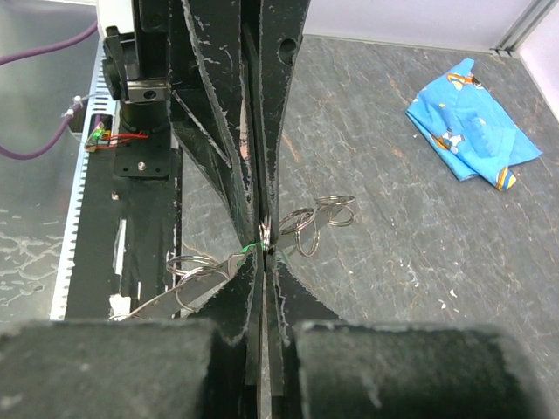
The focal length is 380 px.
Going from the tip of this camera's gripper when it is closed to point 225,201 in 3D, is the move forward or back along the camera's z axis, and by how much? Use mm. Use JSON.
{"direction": "forward", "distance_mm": 24}

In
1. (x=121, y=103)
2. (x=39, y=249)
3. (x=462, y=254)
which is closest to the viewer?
(x=39, y=249)

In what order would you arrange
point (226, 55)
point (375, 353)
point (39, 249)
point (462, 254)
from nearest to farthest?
1. point (375, 353)
2. point (226, 55)
3. point (39, 249)
4. point (462, 254)

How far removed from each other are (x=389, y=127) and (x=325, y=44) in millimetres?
210

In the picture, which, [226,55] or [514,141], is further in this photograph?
[514,141]

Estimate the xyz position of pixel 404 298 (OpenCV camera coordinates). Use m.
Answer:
(0.159, 0.113, 0.483)

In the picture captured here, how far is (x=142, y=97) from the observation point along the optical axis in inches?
7.23

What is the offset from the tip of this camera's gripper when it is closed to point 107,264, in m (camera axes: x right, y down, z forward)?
(-0.190, 0.045, 0.274)

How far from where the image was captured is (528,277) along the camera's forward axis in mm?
538

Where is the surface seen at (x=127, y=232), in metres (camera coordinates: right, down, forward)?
(-0.183, 0.028, 0.446)

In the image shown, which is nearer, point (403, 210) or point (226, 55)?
point (226, 55)

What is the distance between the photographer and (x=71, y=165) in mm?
475

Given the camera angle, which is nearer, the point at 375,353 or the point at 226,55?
the point at 375,353

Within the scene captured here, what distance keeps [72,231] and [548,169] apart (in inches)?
29.37

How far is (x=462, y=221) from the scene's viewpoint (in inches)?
22.20

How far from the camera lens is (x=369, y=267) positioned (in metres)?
0.494

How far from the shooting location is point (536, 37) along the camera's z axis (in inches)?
31.98

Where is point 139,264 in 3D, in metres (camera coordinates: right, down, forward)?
(-0.162, 0.064, 0.432)

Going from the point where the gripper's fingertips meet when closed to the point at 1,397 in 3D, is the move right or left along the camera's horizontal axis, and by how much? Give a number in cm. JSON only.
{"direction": "left", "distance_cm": 1.7}

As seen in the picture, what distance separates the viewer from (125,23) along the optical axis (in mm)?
388

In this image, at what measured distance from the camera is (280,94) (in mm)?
147

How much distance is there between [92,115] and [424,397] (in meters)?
0.580

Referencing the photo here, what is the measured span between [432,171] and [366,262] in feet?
0.687

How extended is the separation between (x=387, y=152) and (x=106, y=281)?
442 millimetres

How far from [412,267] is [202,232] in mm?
281

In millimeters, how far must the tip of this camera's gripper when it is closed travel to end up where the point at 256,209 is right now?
19

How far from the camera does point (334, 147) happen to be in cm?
58.4
